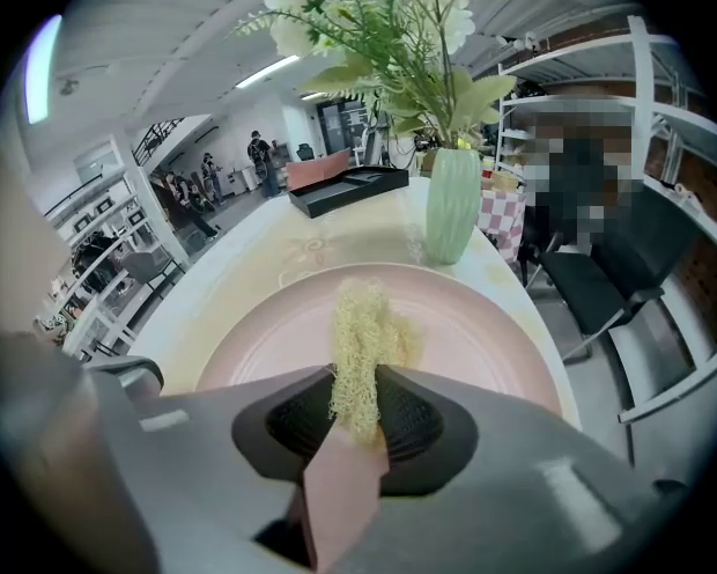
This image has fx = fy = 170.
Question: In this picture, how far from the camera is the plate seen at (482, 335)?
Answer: 4.7 in

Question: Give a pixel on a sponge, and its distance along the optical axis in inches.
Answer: (361, 332), 4.2 in

